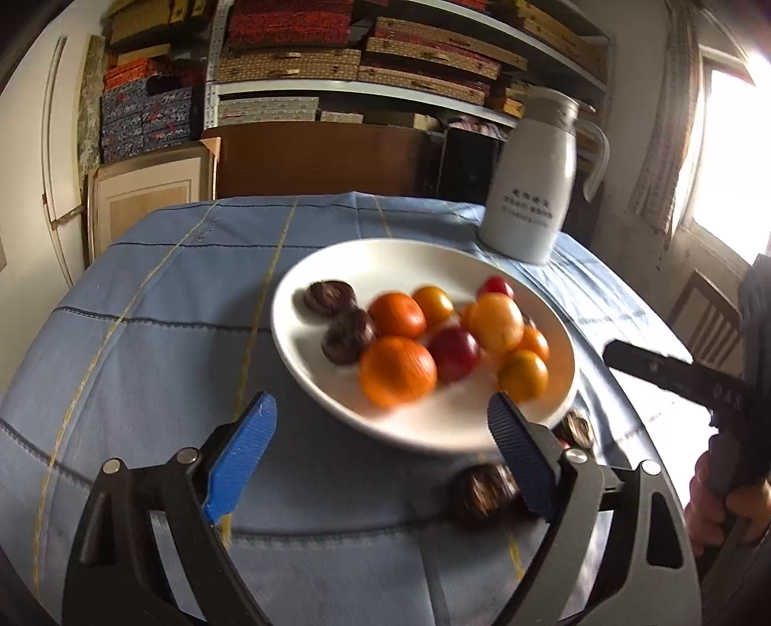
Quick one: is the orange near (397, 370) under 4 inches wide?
Yes
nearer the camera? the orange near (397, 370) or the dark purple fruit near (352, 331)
The orange
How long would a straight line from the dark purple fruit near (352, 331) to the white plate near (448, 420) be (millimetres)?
86 millimetres
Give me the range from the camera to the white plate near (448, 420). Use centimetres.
18.2 centimetres
